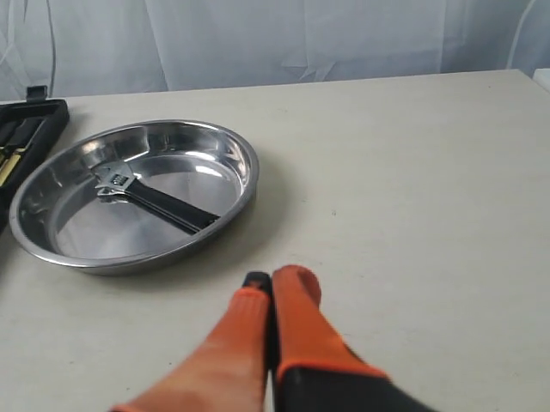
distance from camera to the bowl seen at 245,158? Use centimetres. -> 45
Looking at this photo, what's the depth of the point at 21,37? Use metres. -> 0.72
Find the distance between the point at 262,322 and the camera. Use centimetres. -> 9
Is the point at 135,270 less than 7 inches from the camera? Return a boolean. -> false
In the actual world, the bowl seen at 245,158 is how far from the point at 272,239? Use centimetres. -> 10
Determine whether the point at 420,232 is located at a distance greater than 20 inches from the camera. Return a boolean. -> false
